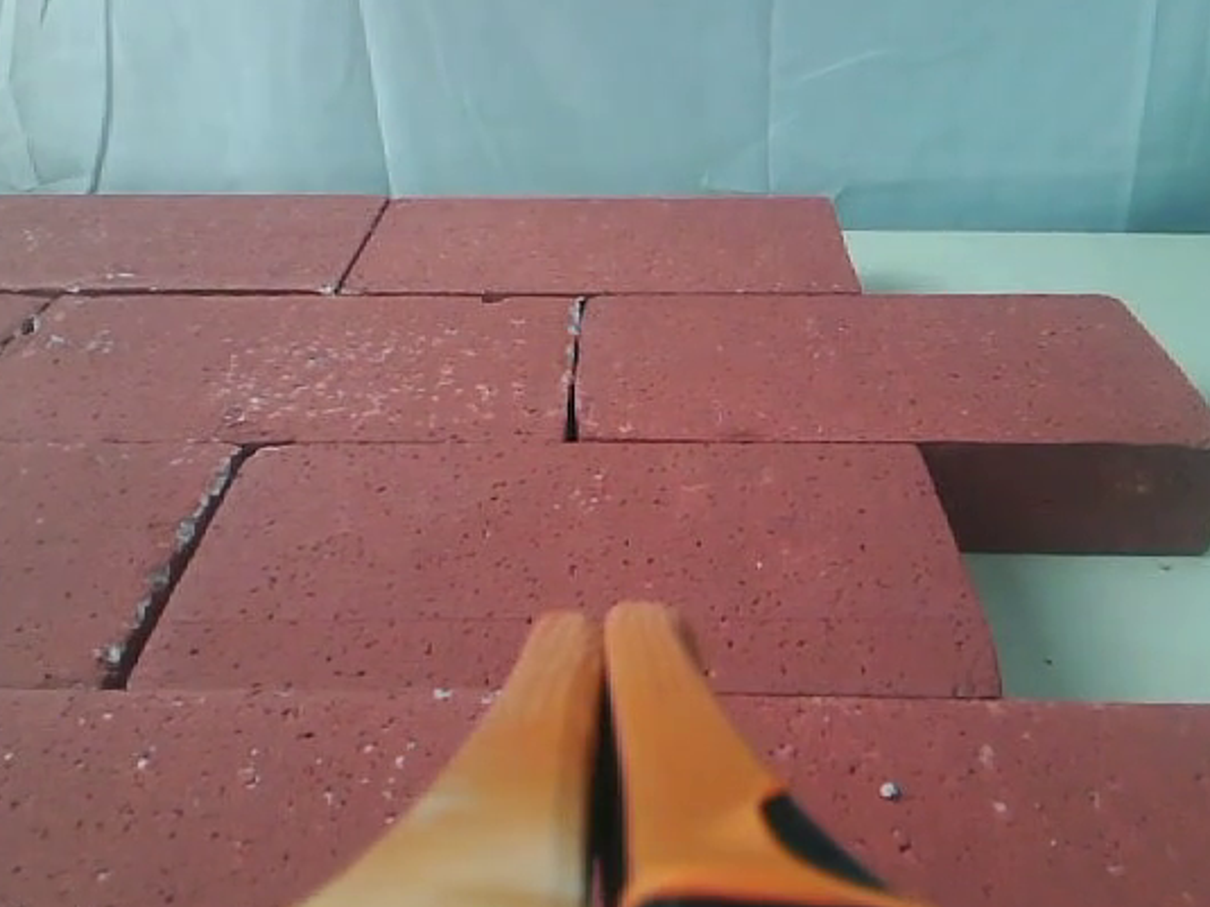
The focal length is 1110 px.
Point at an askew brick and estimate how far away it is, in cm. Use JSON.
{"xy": [353, 566], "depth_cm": 34.1}
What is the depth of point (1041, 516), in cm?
41.0
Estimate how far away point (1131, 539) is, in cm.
41.4
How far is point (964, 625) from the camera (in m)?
0.318
